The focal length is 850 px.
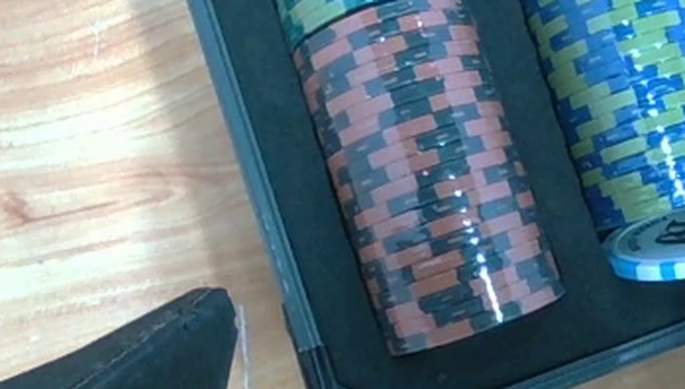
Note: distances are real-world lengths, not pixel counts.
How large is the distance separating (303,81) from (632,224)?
0.07m

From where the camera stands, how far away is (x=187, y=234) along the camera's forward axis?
0.23 meters

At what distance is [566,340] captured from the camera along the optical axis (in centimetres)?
17.6

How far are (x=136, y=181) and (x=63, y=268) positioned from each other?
2.8 cm

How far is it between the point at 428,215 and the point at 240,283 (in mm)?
78

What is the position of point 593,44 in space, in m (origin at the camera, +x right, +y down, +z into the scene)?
(0.052, -0.031, 0.171)

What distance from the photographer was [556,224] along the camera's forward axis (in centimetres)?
17.8

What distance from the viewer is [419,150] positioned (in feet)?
0.54

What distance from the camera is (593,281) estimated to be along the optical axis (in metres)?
0.18

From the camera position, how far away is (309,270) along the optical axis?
0.18 m

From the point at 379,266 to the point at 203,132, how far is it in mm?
80

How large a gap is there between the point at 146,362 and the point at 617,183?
10.3cm

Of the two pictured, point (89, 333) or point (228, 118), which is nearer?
point (228, 118)

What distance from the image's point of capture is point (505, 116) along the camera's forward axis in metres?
0.17

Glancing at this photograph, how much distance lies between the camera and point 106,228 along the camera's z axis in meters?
0.23

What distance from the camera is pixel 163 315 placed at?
0.439 feet

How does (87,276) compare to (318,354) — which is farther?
(87,276)

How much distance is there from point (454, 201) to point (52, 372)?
82mm

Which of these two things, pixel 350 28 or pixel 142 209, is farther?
pixel 142 209

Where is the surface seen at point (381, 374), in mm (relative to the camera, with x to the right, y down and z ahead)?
(9, 37, 175)

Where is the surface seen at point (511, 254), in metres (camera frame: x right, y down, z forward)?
(0.033, 0.012, 0.164)
